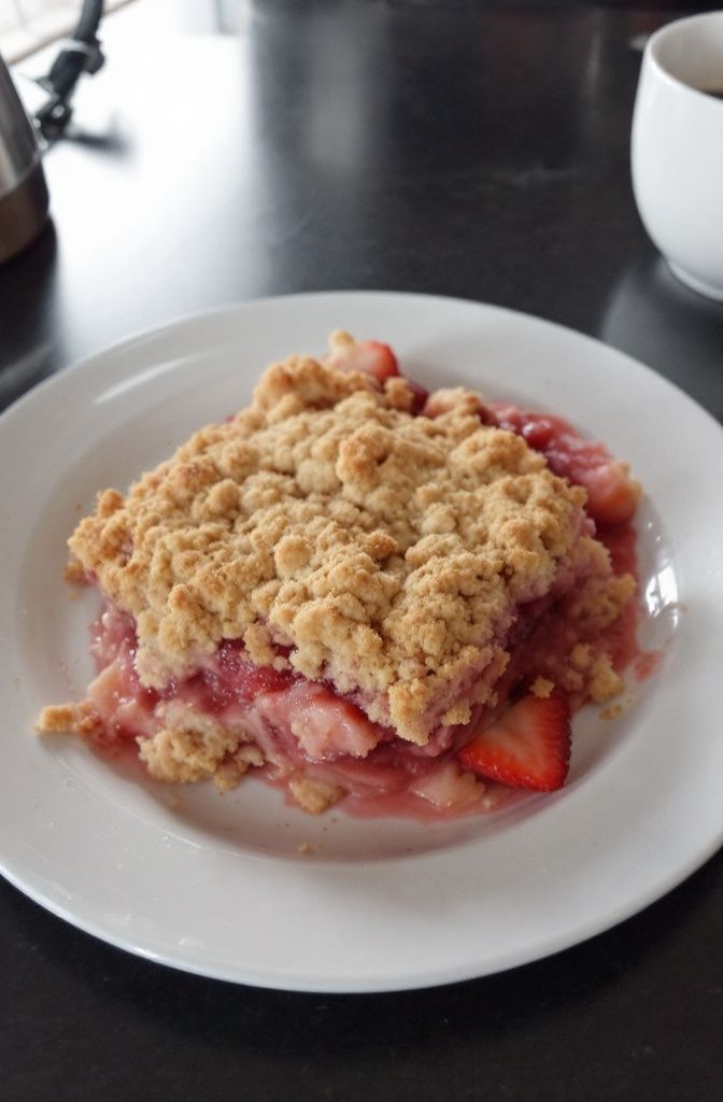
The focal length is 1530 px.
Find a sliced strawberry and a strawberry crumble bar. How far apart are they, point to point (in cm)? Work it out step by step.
Sliced strawberry: pixel (525, 745), depth ~ 39.4 cm
Strawberry crumble bar: pixel (356, 593), depth ~ 38.6 cm
Offset across the image ~ 5.8 cm
Depth offset = 39.4 - 38.6 = 0.8 cm
Straight-line distance = sqrt(offset across the image**2 + depth offset**2) = sqrt(5.8**2 + 0.8**2) = 5.9 cm
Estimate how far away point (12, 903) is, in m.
0.38
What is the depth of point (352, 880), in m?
0.37
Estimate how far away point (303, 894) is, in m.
0.36
